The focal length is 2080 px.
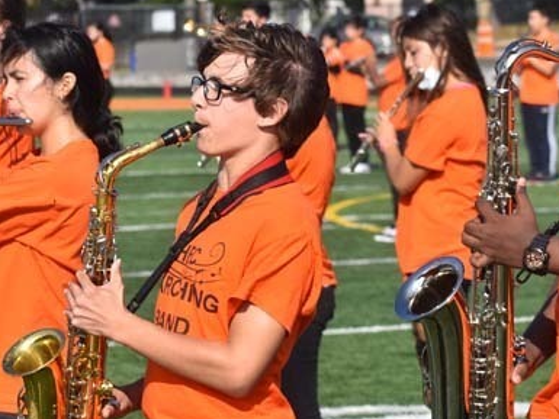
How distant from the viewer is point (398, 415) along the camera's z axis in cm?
1018

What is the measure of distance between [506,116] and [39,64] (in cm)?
135

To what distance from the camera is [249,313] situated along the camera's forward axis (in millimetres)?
4634

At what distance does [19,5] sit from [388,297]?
310 inches

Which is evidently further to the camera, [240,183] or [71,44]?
[71,44]

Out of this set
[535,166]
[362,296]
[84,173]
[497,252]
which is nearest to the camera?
[497,252]

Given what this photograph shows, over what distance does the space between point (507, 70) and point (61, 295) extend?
148 cm

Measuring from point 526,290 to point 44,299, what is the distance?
30.0 ft

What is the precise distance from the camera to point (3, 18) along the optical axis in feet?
21.1

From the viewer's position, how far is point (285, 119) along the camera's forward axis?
15.7 feet

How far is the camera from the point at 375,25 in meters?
55.8

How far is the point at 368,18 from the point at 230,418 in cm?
5253

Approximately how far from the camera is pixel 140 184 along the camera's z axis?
74.1ft

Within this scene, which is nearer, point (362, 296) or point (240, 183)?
point (240, 183)

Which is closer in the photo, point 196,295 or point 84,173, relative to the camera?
point 196,295

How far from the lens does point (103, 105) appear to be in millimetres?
5878

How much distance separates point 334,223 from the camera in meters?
18.8

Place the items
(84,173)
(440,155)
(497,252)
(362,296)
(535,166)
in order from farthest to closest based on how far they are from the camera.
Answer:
(535,166) → (362,296) → (440,155) → (84,173) → (497,252)

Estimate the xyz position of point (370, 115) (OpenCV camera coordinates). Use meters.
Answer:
(1.60, -1.66, 36.49)

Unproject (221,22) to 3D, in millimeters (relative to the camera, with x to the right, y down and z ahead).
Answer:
(-143, -460, 5107)

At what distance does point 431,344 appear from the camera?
199 inches

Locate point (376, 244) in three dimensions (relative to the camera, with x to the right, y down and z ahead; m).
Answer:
(0.80, 0.29, 17.20)

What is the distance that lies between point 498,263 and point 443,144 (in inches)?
138
